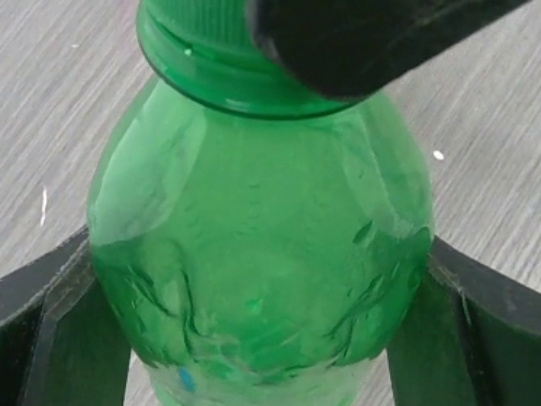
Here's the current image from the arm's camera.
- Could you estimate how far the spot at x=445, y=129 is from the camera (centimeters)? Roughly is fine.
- 30 cm
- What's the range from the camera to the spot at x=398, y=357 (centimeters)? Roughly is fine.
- 12 cm
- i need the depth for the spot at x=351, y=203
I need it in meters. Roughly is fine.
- 0.09 m
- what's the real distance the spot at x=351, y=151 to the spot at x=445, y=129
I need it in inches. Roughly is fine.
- 9 in
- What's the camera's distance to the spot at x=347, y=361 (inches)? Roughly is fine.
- 4 in
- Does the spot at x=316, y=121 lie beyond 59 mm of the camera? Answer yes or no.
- Yes
